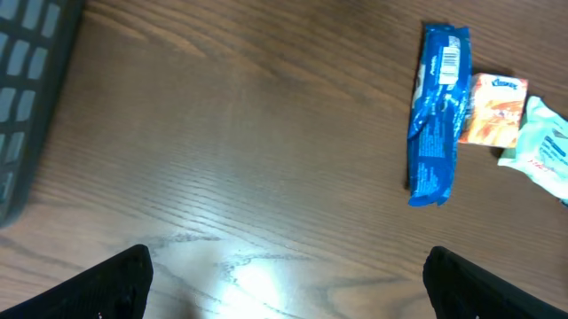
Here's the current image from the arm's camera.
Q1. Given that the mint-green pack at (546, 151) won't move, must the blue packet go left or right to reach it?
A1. Right

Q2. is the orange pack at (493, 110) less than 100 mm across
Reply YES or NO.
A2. YES

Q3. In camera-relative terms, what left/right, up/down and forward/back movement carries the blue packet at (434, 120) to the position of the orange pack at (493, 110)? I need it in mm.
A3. Right 61 mm, up 10 mm, back 3 mm

